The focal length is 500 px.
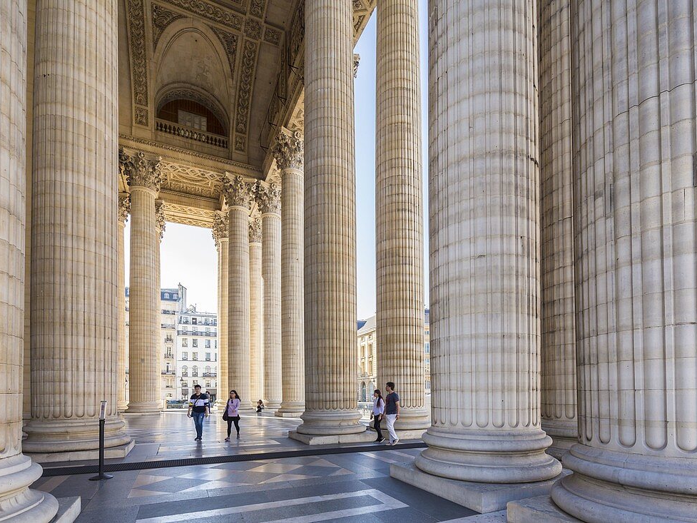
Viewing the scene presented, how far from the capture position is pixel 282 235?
2870 cm

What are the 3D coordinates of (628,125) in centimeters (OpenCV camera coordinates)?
(285, -138, 503)

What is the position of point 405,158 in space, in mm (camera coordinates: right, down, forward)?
(1902, -3438, 16711)

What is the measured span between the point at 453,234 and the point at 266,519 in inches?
200

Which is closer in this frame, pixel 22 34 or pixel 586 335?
pixel 586 335

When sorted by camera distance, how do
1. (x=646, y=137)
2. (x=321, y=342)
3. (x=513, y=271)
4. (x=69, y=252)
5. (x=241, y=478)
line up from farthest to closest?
1. (x=321, y=342)
2. (x=69, y=252)
3. (x=241, y=478)
4. (x=513, y=271)
5. (x=646, y=137)

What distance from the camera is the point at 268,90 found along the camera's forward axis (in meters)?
35.2

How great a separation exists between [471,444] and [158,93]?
3397 cm

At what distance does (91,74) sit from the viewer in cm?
1278

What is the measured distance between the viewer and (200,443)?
52.6ft

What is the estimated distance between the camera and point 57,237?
39.1ft

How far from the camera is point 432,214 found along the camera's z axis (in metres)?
9.06

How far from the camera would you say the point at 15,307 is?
5.94 m

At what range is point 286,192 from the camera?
2956cm

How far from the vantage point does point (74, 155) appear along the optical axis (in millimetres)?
12321

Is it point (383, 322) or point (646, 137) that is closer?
point (646, 137)

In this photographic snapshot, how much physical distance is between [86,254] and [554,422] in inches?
430

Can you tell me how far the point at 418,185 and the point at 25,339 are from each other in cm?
1300

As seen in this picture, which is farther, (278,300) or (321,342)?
(278,300)

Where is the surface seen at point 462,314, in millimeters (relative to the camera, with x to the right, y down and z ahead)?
(1821, 842, 7982)

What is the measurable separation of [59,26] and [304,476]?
468 inches

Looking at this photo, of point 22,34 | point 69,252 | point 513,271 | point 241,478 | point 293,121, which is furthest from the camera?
point 293,121

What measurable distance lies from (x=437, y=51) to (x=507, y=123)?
2.09m
